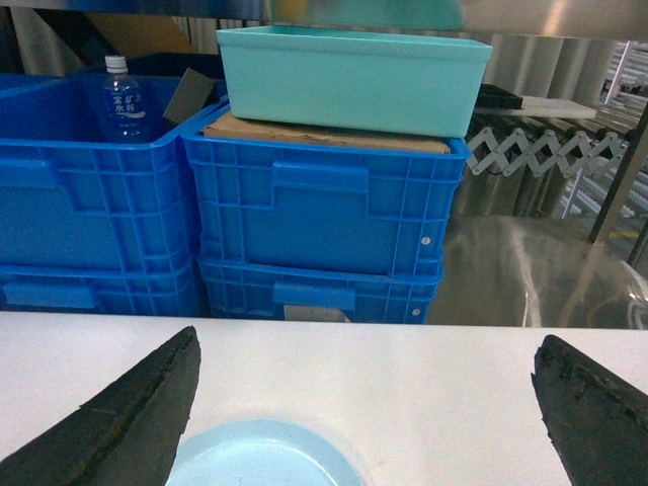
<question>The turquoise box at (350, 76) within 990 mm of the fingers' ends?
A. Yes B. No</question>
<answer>A</answer>
